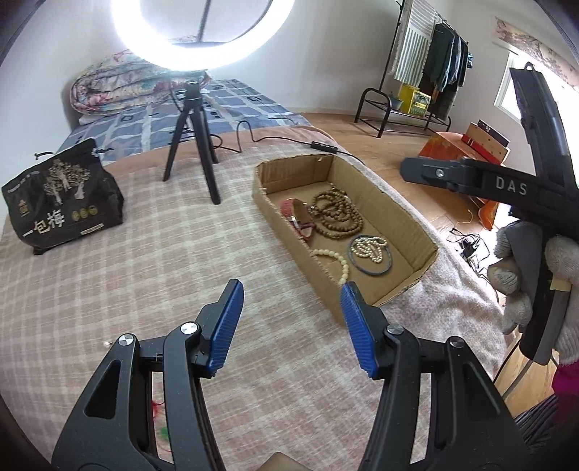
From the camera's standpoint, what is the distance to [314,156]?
37.8 centimetres

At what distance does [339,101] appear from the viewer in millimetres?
1859

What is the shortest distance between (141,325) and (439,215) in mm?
1313

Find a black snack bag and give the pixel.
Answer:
[65, 203]

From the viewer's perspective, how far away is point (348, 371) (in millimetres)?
200

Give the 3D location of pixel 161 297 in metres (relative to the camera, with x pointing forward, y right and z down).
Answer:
(0.224, -0.153, 0.083)

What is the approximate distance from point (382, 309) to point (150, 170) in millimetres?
490

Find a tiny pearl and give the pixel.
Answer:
(106, 343)

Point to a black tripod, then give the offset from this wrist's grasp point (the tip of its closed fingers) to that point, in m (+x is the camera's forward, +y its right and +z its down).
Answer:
[202,139], offset (0.180, -0.137, -0.174)

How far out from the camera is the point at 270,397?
173 millimetres

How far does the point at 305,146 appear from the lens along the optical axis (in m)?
0.541

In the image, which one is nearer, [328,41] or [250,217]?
[250,217]

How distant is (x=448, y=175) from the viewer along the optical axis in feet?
0.346

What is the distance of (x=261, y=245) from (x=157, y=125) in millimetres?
626

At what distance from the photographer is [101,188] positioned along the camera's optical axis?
234 mm

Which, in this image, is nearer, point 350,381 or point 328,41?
point 350,381

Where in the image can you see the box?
(377, 208)

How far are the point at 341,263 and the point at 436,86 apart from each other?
226.8 cm

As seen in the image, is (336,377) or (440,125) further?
(440,125)

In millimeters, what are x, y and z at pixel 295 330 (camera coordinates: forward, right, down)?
(228, 6, 113)

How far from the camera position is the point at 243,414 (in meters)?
0.155
